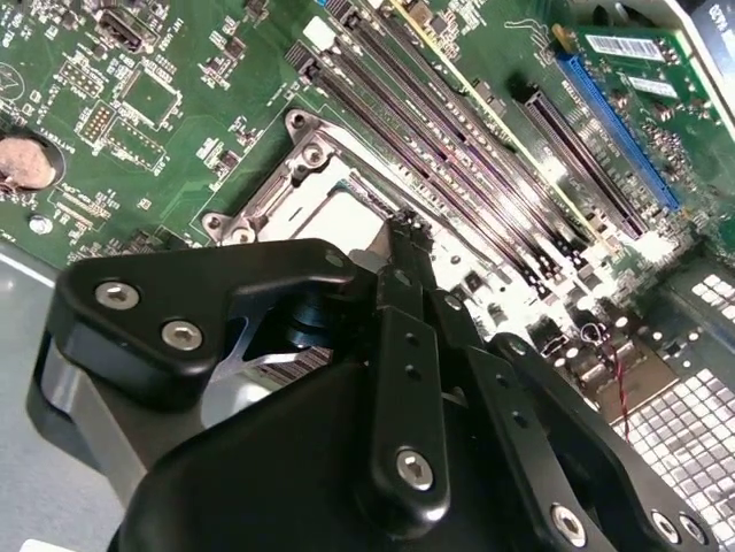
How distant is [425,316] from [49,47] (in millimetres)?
157

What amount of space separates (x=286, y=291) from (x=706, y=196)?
0.158m

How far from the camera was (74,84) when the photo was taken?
161mm

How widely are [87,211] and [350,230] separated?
0.108 m

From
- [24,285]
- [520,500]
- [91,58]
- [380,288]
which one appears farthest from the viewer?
[24,285]

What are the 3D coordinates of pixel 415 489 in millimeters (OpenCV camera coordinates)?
(7, 29, 62)

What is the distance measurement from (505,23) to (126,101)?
0.466ft

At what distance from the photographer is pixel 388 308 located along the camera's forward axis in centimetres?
10.3

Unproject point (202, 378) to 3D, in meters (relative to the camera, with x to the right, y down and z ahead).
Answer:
(-0.026, 0.016, 0.071)

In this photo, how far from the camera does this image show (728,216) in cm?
16.4

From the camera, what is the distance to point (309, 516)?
5.9cm

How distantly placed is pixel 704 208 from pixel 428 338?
14.8cm

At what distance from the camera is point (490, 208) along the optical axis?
199 millimetres

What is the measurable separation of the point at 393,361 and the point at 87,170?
0.515 feet

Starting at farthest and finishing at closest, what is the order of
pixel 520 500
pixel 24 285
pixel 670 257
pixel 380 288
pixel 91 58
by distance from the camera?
pixel 670 257, pixel 24 285, pixel 91 58, pixel 380 288, pixel 520 500

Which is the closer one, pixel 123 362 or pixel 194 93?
pixel 123 362

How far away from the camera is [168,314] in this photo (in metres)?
0.076

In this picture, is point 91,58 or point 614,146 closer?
point 91,58

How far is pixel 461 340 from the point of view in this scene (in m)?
0.109

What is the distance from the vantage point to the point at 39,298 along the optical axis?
184 millimetres

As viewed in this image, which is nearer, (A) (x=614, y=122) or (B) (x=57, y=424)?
(B) (x=57, y=424)

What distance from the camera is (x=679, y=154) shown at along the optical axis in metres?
0.153

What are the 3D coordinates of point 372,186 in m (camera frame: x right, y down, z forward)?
(0.003, -0.036, 0.188)
